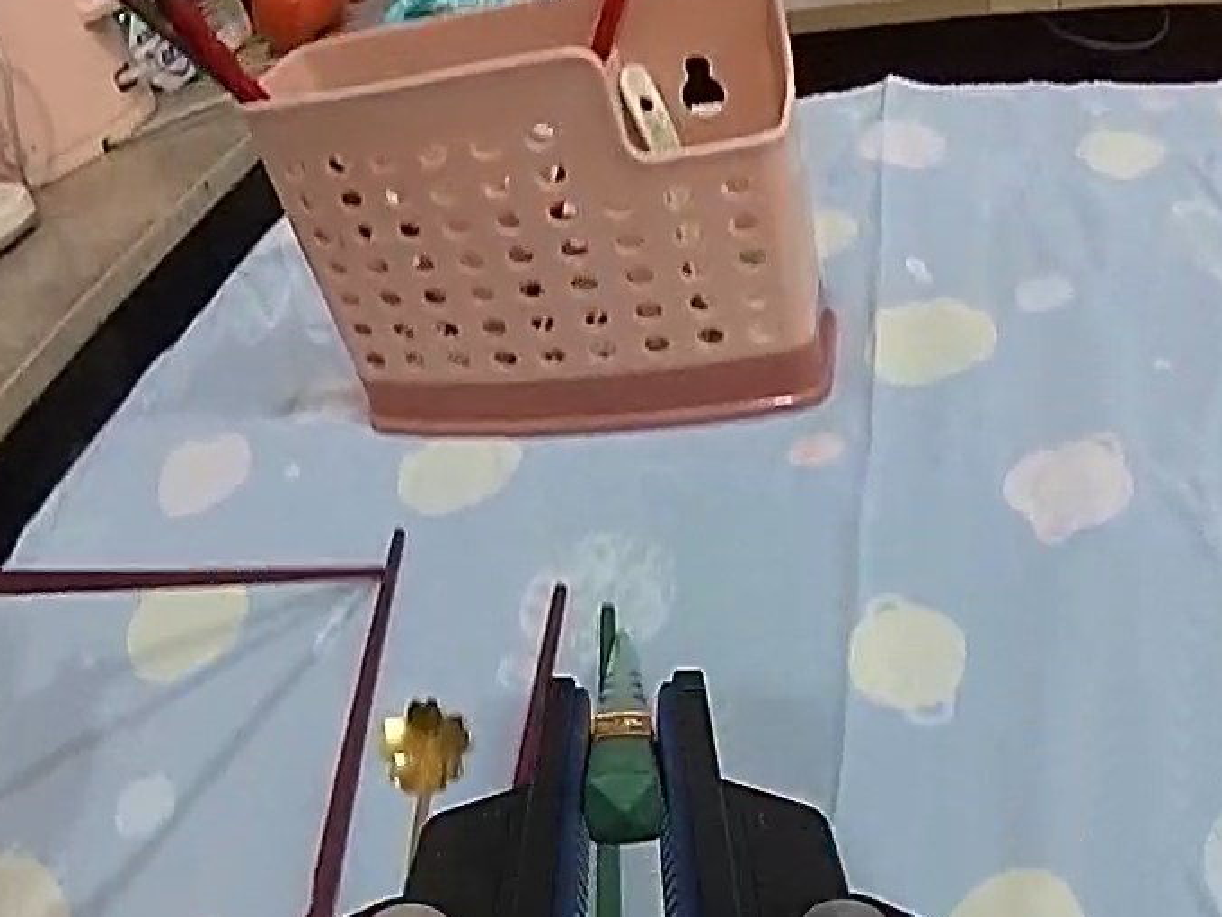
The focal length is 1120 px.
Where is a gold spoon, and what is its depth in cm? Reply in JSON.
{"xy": [428, 743], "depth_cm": 31.1}
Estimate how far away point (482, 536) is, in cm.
38.2
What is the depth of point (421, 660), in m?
0.346
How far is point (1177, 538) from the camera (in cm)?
30.2
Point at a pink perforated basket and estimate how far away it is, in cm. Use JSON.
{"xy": [550, 240], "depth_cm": 36.5}
